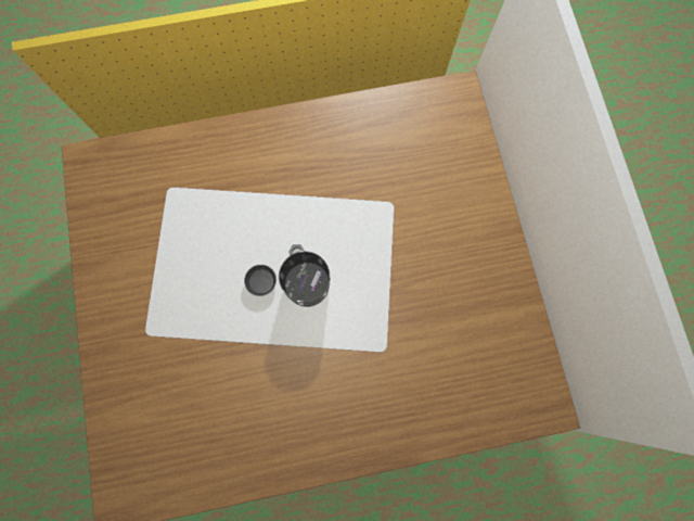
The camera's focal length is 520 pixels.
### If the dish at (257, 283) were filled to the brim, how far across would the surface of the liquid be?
roughly 7 centimeters

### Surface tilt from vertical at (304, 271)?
roughly 90 degrees

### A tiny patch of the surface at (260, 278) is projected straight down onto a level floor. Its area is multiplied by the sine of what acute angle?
roughly 90 degrees

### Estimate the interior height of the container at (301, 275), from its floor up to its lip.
roughly 9 centimeters

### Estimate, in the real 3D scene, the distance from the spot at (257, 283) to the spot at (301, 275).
roughly 10 centimeters

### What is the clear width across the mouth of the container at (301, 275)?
roughly 10 centimeters

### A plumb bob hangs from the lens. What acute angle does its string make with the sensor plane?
roughly 77 degrees

